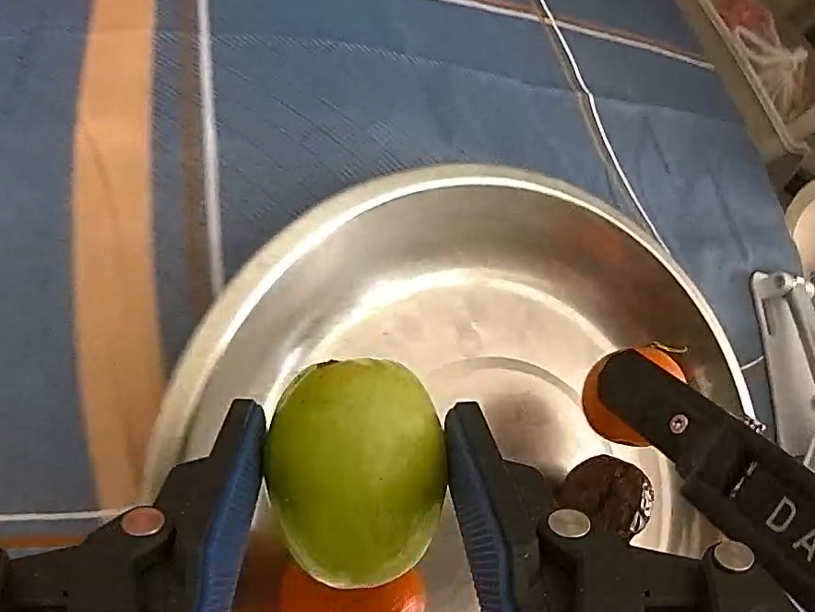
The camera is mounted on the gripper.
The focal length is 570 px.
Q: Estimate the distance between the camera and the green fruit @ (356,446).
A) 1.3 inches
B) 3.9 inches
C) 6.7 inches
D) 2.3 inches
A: B
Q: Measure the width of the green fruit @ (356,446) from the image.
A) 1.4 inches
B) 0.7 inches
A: A
